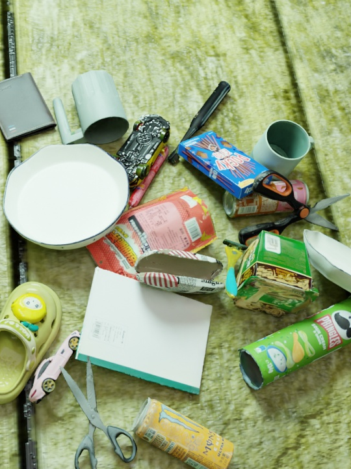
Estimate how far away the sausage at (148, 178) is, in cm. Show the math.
Edges: (167, 145), (129, 208)
Real span ~ 13.0 cm
Span in the image = sqrt((167 - 129)**2 + (208 - 145)**2) = 74 px
Focal length ~ 600 px
Depth = focal length * real span / span in the image = 600 * 13.0 / 74 = 105.4 cm
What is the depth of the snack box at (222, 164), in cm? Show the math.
Edges: (180, 142), (252, 192)
Real span ~ 15.5 cm
Span in the image = sqrt((252 - 180)**2 + (192 - 142)**2) = 88 px
Depth = focal length * real span / span in the image = 600 * 15.5 / 88 = 105.7 cm
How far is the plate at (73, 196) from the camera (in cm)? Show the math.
Edges: (3, 196), (129, 196)
Real span ~ 20.6 cm
Span in the image = 129 - 3 = 126 px
Depth = focal length * real span / span in the image = 600 * 20.6 / 126 = 98.1 cm
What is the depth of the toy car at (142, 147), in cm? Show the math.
Edges: (169, 123), (129, 184)
Real span ~ 13.0 cm
Span in the image = sqrt((169 - 129)**2 + (184 - 123)**2) = 73 px
Depth = focal length * real span / span in the image = 600 * 13.0 / 73 = 106.8 cm
